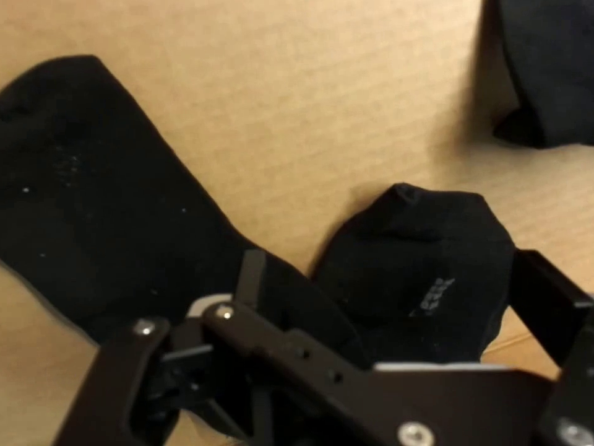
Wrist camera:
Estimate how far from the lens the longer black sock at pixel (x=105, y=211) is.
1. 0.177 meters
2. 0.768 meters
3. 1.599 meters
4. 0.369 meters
1. 0.177 meters
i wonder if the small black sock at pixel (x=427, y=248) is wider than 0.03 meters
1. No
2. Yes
2. Yes
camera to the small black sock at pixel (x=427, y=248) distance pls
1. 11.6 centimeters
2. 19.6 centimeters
2. 19.6 centimeters
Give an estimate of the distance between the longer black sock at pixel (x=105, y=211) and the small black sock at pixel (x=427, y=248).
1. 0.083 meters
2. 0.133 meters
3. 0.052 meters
2. 0.133 meters
